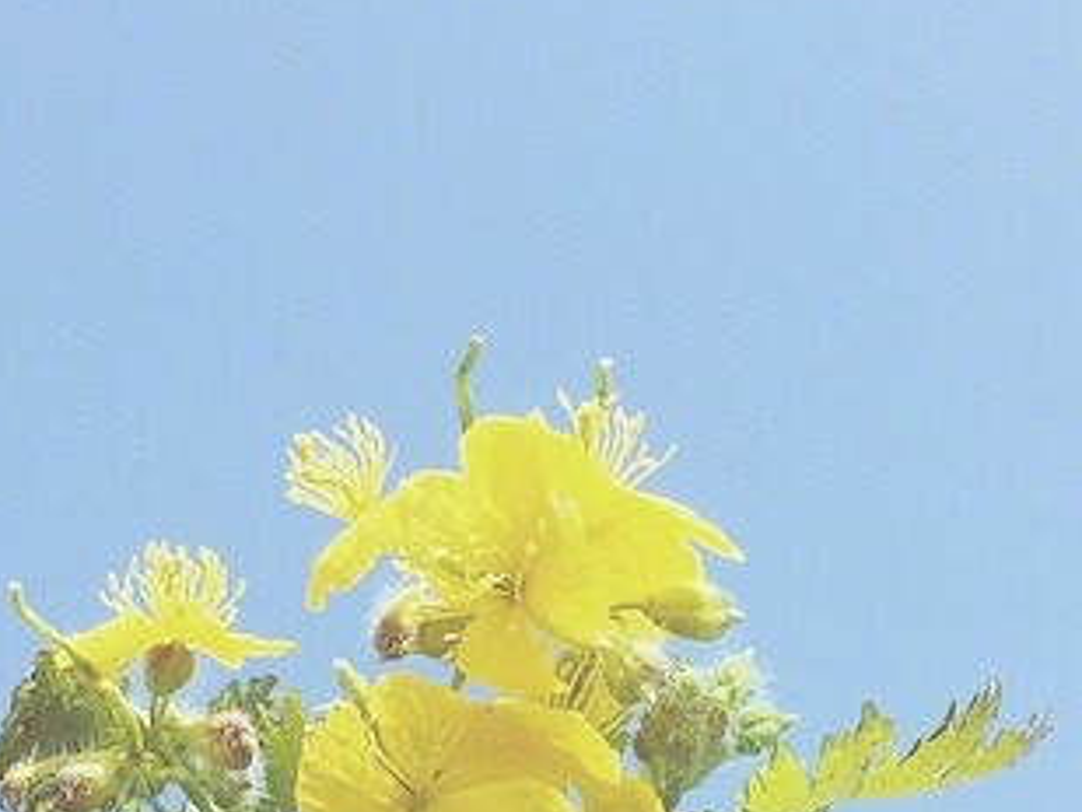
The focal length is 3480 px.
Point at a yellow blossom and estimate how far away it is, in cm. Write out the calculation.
Position in the image: (523, 547)
Opposite edges: (316, 558), (733, 547)
Apparent size = √((733 − 316)² + (558 − 547)²) = 417 px
True size ≈ 3.7 cm
Depth = focal length × true size / apparent size = 3480 × 3.7 / 417 = 30.9 cm
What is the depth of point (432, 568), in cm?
30.6
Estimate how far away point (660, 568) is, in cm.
30.8
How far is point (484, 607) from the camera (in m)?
0.306
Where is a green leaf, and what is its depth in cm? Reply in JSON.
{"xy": [873, 771], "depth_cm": 30.2}
